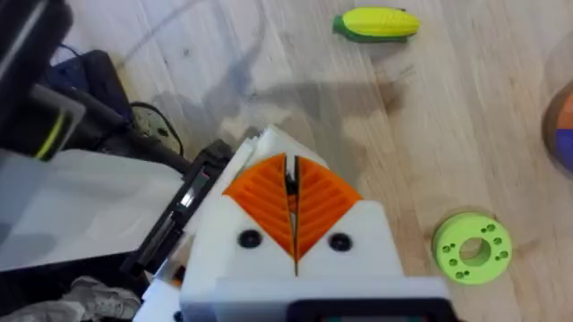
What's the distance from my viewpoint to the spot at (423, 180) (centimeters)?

39.8 centimeters

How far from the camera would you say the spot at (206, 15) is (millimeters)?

373 millimeters

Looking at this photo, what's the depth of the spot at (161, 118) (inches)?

15.5 inches

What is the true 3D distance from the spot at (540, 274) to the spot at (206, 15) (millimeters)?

518 millimeters

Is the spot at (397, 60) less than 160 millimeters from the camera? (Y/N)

N

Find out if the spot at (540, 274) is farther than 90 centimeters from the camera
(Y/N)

N

